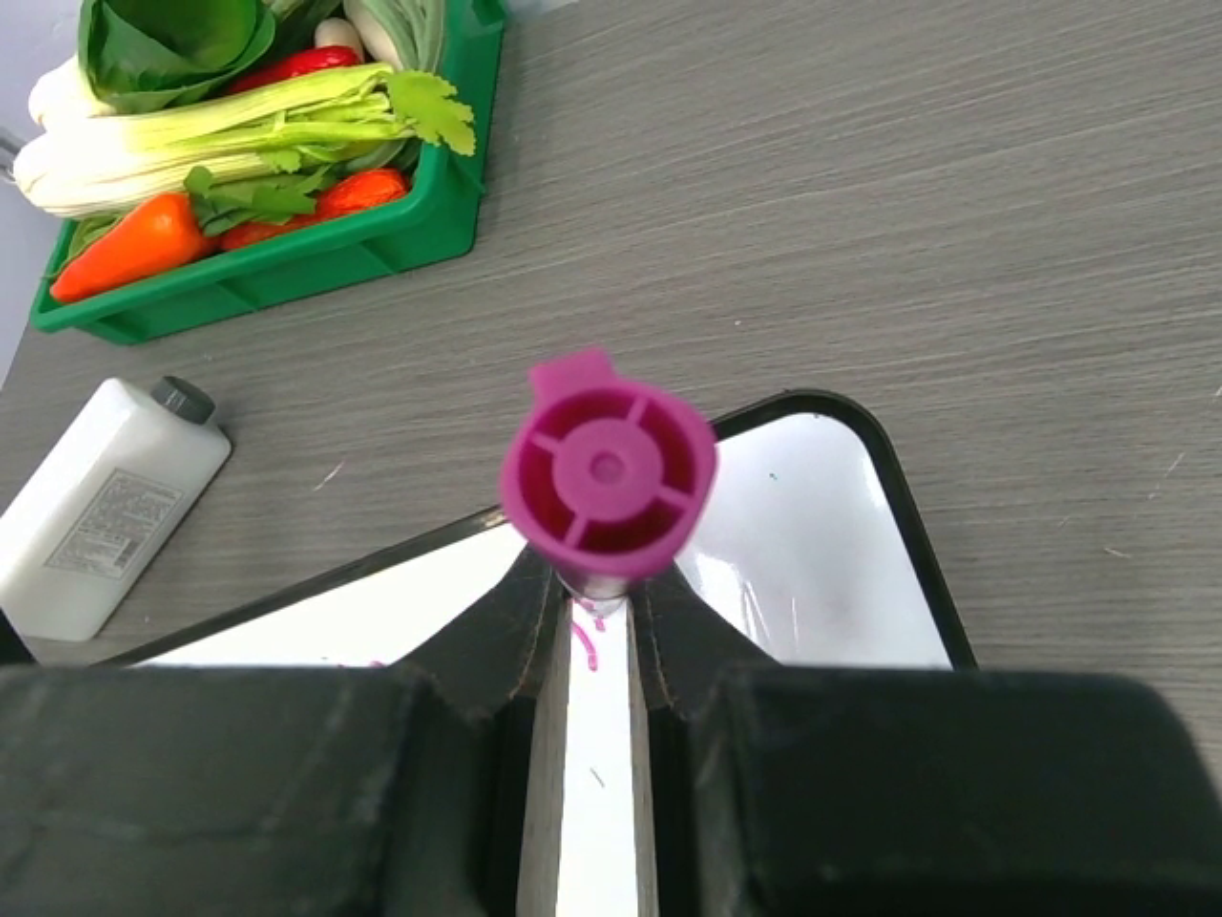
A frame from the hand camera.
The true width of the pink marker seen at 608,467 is 1.6 centimeters.
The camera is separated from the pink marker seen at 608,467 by 6.1 centimeters.
